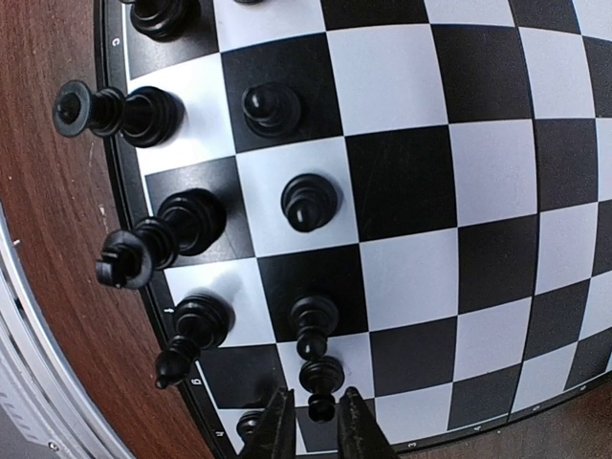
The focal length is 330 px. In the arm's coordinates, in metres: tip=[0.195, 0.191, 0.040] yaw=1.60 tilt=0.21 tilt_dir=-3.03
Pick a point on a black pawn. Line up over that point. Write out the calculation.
Black pawn: at (321, 377)
Where the gripper would land: (316, 401)
Error right in the image ≈ 0.002 m
Error up in the image ≈ 0.003 m
Image right, in the arm's axes = (cos(yaw), sin(yaw)) = (cos(1.60), sin(1.60)) = (-0.029, 1.000)
Image up, in the arm's axes = (-sin(yaw), cos(yaw)) = (-1.000, -0.029)
Move = error right × image right + error up × image up = 0.002 × (-0.029, 1.000) + 0.003 × (-1.000, -0.029) = (-0.003, 0.002) m
Target = tip + move = (0.195, 0.191) + (-0.003, 0.002) = (0.192, 0.193) m
Length of the move = √((-0.003)² + 0.002²) = 0.004 m
Lined up to begin with (within 0.02 m)? 0.004 < 0.02, so yes
